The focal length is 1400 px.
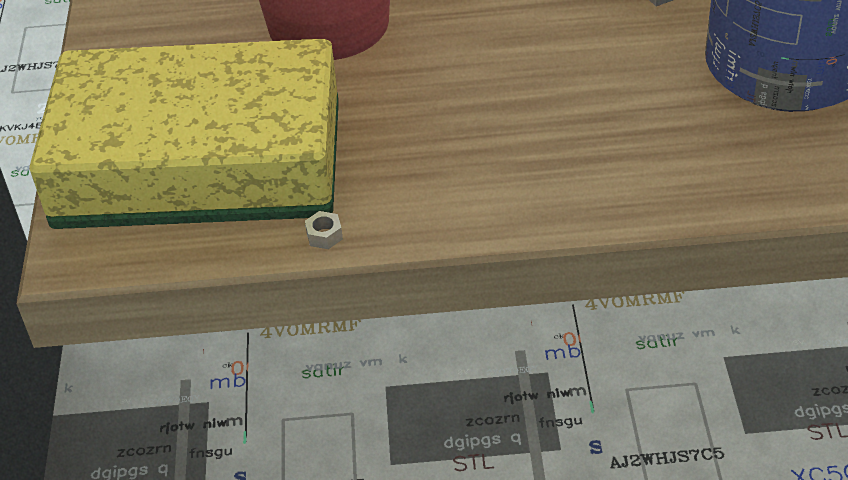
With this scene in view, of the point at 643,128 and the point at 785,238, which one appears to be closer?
the point at 785,238

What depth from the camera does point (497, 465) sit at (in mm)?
1483

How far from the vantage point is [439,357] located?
1.589 m

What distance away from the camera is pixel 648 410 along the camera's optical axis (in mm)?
1523

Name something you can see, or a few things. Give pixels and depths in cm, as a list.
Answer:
- sponge (189, 134): 53.2 cm

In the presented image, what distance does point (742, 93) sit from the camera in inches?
22.45

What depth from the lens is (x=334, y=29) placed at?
1.962 ft

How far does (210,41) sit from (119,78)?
3.01 inches

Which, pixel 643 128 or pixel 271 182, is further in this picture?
pixel 643 128

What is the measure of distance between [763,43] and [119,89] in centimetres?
25.4

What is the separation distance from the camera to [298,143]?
52.5cm

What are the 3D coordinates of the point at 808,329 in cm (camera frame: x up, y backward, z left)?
(-10.2, -159.1, -43.7)

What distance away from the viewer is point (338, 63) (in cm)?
61.0

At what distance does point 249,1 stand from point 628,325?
1035mm

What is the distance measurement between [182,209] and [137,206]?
0.017 m

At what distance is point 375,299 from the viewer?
0.536 metres

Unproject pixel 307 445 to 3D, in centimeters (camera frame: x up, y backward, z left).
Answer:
(-22.2, -151.4, 12.6)
